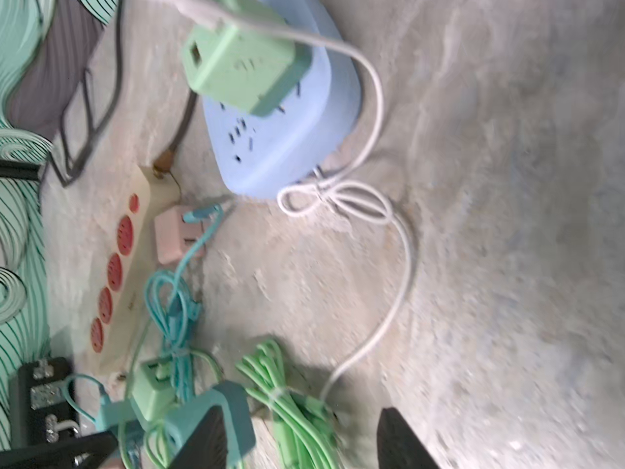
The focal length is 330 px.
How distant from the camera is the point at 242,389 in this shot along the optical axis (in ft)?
0.74

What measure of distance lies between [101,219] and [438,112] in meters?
0.47

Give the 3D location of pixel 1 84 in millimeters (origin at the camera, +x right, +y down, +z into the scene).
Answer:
(-517, -230, 524)

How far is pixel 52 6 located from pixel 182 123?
13.29 inches

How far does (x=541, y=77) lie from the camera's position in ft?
0.45

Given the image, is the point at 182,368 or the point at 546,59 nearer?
the point at 546,59

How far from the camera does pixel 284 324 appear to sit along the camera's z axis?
0.726ft

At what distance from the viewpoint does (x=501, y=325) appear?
143 mm

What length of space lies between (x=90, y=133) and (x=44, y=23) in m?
0.15

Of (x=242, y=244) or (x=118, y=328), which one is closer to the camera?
(x=242, y=244)

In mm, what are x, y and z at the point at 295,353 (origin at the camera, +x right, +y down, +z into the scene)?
(-11, 72, 214)

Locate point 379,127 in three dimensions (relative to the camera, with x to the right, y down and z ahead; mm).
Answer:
(35, -53, 179)

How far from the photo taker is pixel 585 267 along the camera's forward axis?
4.98 inches

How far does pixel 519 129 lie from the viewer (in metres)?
0.14

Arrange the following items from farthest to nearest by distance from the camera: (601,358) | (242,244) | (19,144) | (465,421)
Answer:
1. (19,144)
2. (242,244)
3. (465,421)
4. (601,358)

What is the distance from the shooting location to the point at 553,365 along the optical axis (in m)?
0.13

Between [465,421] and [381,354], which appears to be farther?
[381,354]

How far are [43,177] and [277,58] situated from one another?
0.81 meters

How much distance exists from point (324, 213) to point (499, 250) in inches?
3.69

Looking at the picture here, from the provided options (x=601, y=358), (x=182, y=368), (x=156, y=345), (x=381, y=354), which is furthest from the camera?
(x=156, y=345)

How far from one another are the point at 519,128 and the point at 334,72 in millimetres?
84

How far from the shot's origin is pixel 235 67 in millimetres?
150

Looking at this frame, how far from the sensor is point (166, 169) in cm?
30.5
